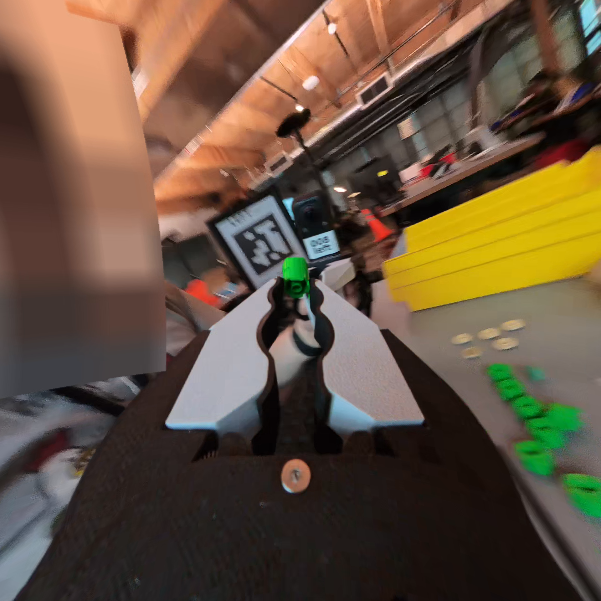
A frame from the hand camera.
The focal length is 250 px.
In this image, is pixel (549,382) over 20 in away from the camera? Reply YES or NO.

NO

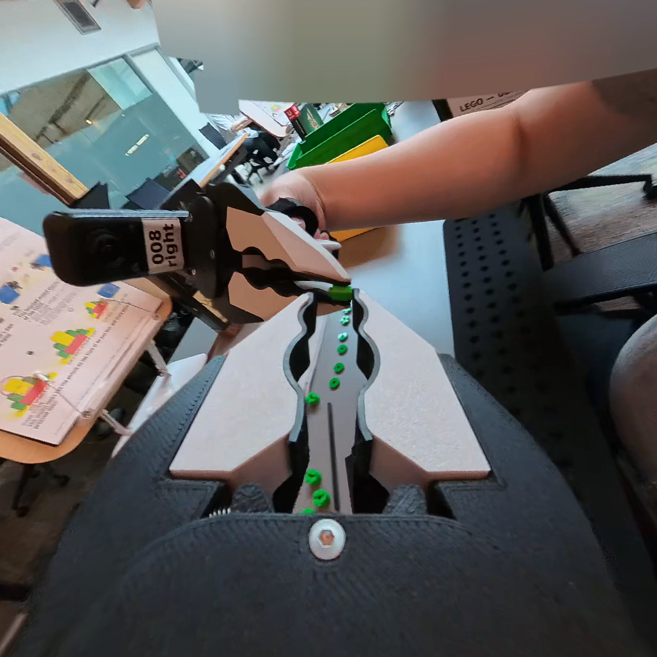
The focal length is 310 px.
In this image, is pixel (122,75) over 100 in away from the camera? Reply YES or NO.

YES

